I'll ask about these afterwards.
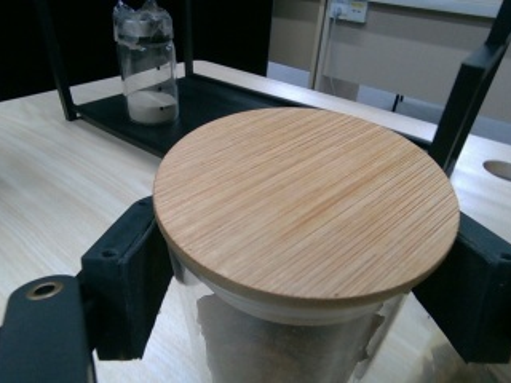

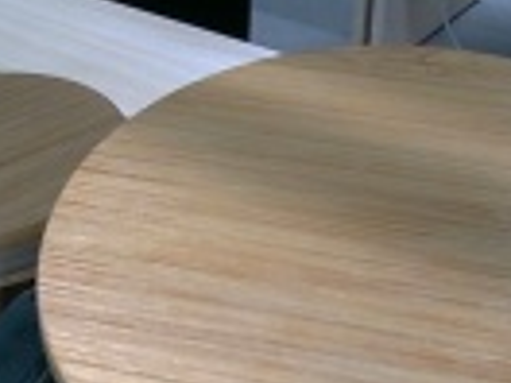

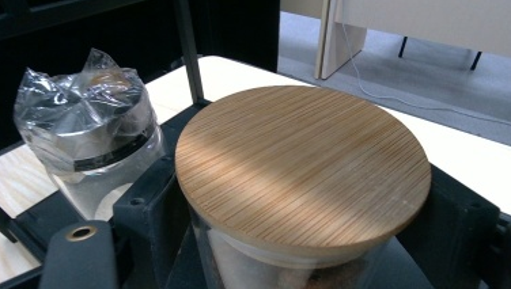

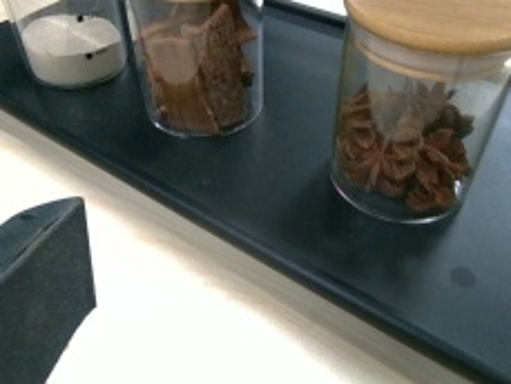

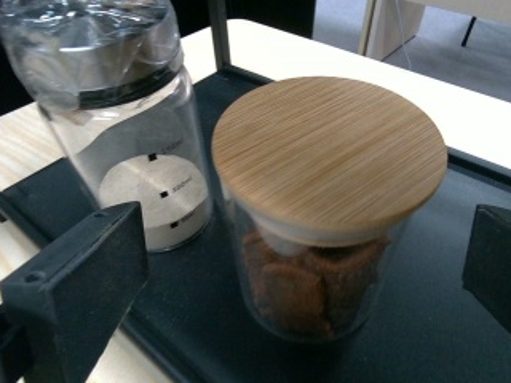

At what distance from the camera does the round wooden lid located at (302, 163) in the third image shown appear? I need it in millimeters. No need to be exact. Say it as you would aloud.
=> sixty-seven millimetres
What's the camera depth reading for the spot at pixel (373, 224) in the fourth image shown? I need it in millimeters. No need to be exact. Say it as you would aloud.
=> two hundred seven millimetres
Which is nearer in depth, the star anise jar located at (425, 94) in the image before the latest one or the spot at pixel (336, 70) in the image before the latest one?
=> the star anise jar located at (425, 94) in the image before the latest one
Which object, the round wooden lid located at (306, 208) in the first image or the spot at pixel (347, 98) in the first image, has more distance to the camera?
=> the spot at pixel (347, 98) in the first image
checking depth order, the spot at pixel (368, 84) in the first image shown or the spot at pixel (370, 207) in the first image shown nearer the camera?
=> the spot at pixel (370, 207) in the first image shown
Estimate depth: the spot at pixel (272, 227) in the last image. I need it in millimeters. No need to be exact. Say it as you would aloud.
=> ninety-two millimetres
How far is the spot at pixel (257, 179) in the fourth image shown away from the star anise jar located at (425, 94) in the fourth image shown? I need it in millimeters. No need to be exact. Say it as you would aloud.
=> eighty-nine millimetres
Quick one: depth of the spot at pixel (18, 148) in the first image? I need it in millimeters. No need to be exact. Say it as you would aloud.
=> three hundred forty-eight millimetres
